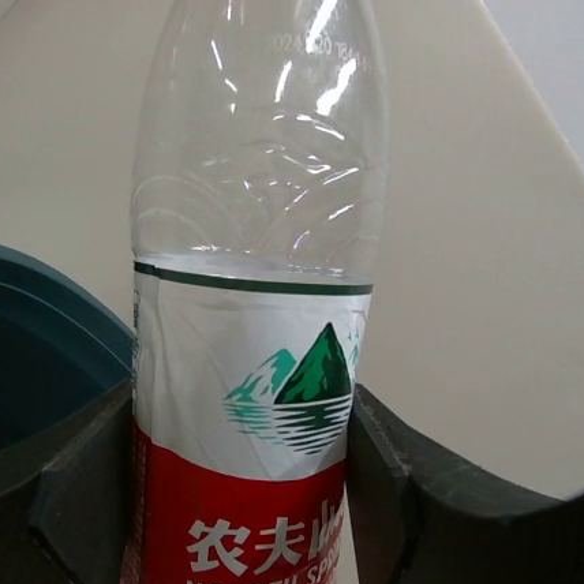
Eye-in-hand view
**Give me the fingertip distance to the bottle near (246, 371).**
1.8 inches.

